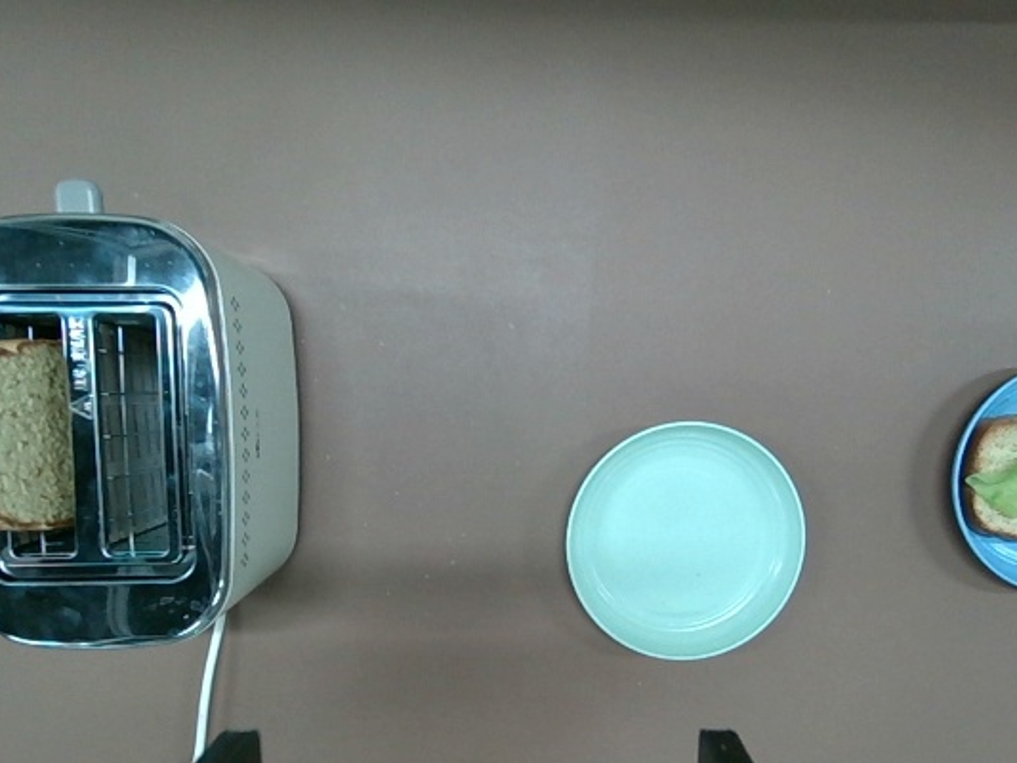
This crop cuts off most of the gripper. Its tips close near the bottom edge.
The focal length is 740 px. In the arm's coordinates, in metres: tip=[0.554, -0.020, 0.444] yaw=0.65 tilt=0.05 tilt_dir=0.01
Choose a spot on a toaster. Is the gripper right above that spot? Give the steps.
Toaster: at (172, 332)
Going straight down, the gripper lands at: (494, 476)
Offset right in the picture ~ -0.176 m
Offset up in the picture ~ 0.112 m
Picture right, in the arm's axes = (cos(yaw), sin(yaw)) = (cos(0.65), sin(0.65)) = (0.796, 0.605)
Picture up, in the arm's axes = (-sin(yaw), cos(yaw)) = (-0.605, 0.796)
Move = offset right * picture right + offset up * picture up = -0.176 * (0.796, 0.605) + 0.112 * (-0.605, 0.796) = (-0.208, -0.017) m
Goal = tip + move = (0.554, -0.020) + (-0.208, -0.017) = (0.346, -0.037) m
Length of the move = sqrt((-0.208)**2 + (-0.017)**2) = 0.209 m
Lined up (within 0.02 m)? 0.209 >= 0.02, so no
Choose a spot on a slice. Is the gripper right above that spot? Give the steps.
Slice: at (2, 439)
Going straight down, the gripper lands at: (494, 476)
Offset right in the picture ~ -0.259 m
Offset up in the picture ~ 0.056 m
Picture right, in the arm's axes = (cos(yaw), sin(yaw)) = (cos(0.65), sin(0.65)) = (0.796, 0.605)
Picture up, in the arm's axes = (-sin(yaw), cos(yaw)) = (-0.605, 0.796)
Move = offset right * picture right + offset up * picture up = -0.259 * (0.796, 0.605) + 0.056 * (-0.605, 0.796) = (-0.240, -0.112) m
Goal = tip + move = (0.554, -0.020) + (-0.240, -0.112) = (0.314, -0.132) m
Length of the move = sqrt((-0.240)**2 + (-0.112)**2) = 0.265 m
Lined up (within 0.02 m)? 0.265 >= 0.02, so no
